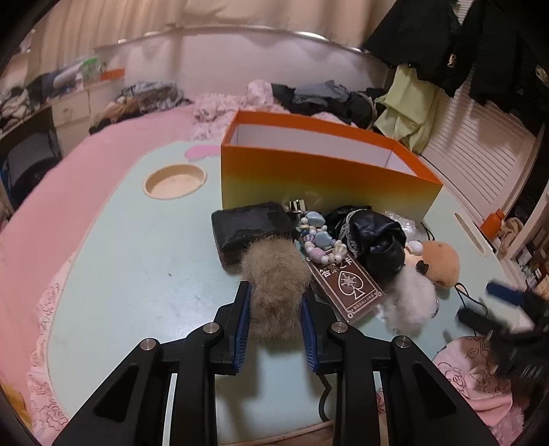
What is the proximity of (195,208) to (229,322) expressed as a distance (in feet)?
0.456

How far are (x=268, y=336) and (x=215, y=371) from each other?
0.050 meters

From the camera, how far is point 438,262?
0.151m

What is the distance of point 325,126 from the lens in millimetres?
254

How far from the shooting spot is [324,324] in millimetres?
88

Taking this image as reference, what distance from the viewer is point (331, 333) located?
0.080 meters

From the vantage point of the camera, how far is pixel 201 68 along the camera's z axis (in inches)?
36.90

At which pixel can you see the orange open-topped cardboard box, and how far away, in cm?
(309, 172), 16.5 cm

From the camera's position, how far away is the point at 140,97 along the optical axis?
2.816 feet

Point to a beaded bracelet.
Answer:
(321, 240)

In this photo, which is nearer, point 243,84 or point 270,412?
point 270,412

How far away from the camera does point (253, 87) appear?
850 mm

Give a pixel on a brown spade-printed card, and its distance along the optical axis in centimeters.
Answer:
(347, 285), 13.3 centimeters

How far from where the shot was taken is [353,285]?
13.4 cm

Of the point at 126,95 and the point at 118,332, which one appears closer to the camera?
the point at 118,332

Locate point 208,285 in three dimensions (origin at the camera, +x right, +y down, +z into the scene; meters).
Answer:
(-0.047, 0.037, 0.143)

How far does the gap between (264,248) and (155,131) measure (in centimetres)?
93.3

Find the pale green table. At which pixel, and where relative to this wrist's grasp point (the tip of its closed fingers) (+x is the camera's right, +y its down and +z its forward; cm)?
[137, 257], offset (-11.3, -1.4, 1.7)

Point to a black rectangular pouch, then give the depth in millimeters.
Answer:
(250,226), 150 millimeters

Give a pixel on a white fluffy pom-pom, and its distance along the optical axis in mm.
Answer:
[408,302], 122 mm

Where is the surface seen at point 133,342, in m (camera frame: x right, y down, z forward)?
(-0.093, 0.072, 0.102)

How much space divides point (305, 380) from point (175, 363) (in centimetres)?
7.9

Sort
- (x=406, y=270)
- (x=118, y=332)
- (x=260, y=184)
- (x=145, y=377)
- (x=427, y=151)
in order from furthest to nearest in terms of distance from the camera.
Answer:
(x=427, y=151), (x=260, y=184), (x=406, y=270), (x=118, y=332), (x=145, y=377)
